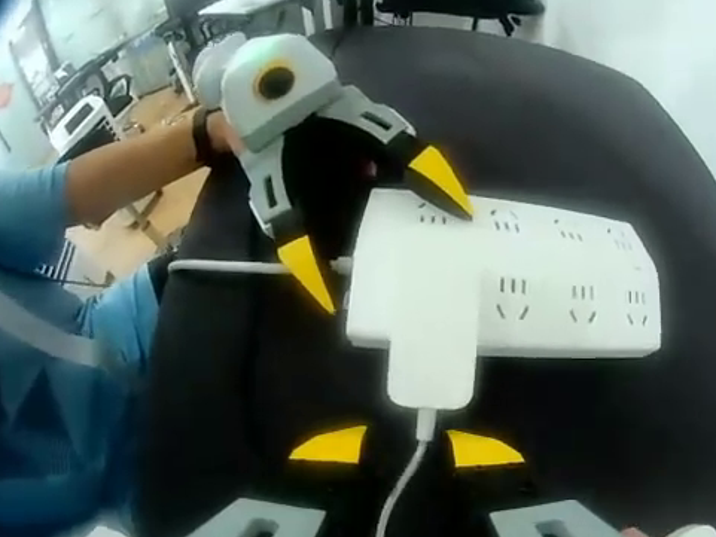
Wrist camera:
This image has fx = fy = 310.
What's the length of the vector from pixel column 270, row 243 to the white power strip at column 539, row 293? (Unit: m)

0.181

Where along the depth axis is the white power strip at column 539, row 293, counting from the camera? (Unit: m)

0.147

What's the z-distance of the white plug adapter at column 427, row 319 from the camera? (Unit: m)

0.107

